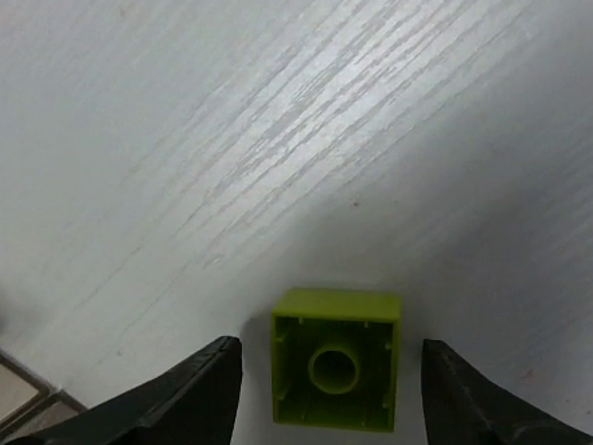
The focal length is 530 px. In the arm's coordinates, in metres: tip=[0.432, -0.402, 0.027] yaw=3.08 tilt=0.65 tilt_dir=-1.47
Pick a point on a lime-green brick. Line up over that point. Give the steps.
Lime-green brick: at (338, 359)
Spot straight below the gripper: (328, 350)
Gap right in the picture ≈ 0.005 m
Gap up in the picture ≈ 0.001 m
Picture right, in the arm's axes = (cos(yaw), sin(yaw)) = (cos(3.08), sin(3.08)) = (-0.998, 0.062)
Picture up, in the arm's axes = (-sin(yaw), cos(yaw)) = (-0.062, -0.998)
Move = gap right * picture right + gap up * picture up = 0.005 * (-0.998, 0.062) + 0.001 * (-0.062, -0.998) = (-0.005, -0.001) m
Goal = tip + move = (0.432, -0.402) + (-0.005, -0.001) = (0.427, -0.403) m
Length of the move = sqrt((-0.005)^2 + (-0.001)^2) = 0.005 m
Already lined up (within 0.02 m)? 0.005 < 0.02, so yes
